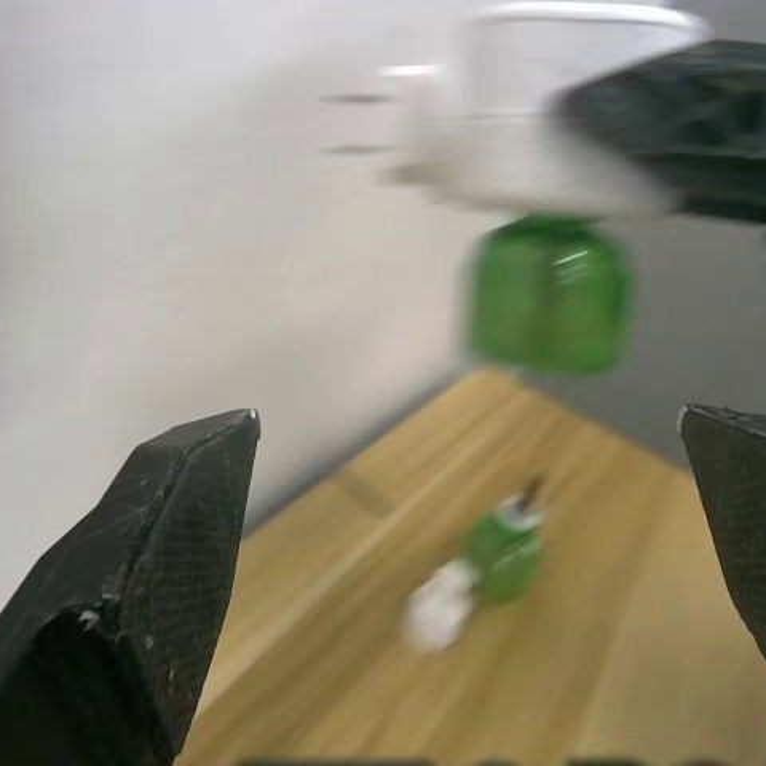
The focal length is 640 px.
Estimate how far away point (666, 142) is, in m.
0.113
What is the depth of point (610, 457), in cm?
49.7
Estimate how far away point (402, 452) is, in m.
0.441
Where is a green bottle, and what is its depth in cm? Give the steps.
Position in the image: (548, 294)
Opposite edges: (472, 288), (628, 299)
Size in the image = √((628 − 472)² + (299 − 288)²) = 156 px
Actual size ≈ 3.7 cm
Distance from the camera = focal length × actual size / size in the image = 640 × 3.7 / 156 = 15.2 cm
